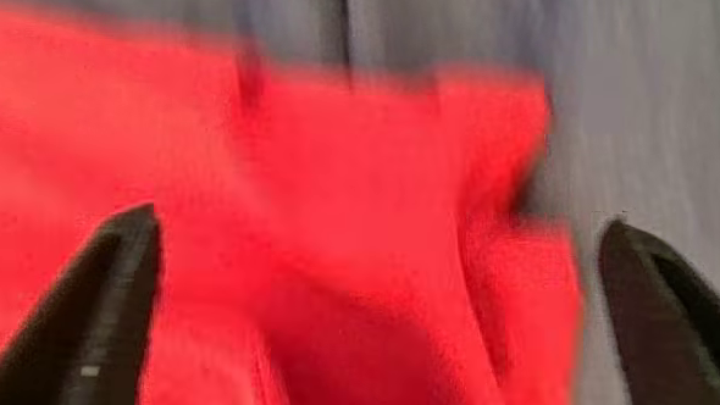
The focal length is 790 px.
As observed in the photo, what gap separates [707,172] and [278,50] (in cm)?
10.1

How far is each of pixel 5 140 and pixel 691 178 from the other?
0.159 m

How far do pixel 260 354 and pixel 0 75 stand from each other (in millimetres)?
93

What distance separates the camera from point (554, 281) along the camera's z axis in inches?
6.78

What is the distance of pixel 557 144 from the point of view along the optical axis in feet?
0.595

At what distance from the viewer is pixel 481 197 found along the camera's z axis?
175 mm

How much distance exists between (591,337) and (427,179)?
60 millimetres

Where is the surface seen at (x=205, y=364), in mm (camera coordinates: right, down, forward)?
(-34, 35, 166)

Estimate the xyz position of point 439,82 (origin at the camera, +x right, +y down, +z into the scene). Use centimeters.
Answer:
(1.8, -2.7, 18.0)

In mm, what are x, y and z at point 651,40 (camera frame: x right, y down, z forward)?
(62, -34, 174)

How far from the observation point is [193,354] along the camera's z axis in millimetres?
165

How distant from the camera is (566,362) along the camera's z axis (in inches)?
6.69

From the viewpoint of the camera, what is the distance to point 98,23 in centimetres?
20.0

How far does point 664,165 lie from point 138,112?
0.392 feet

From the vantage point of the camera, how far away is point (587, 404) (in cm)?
19.4

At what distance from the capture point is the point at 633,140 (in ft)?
0.586

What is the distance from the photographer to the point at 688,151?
0.178 metres

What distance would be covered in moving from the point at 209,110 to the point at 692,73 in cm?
10.6
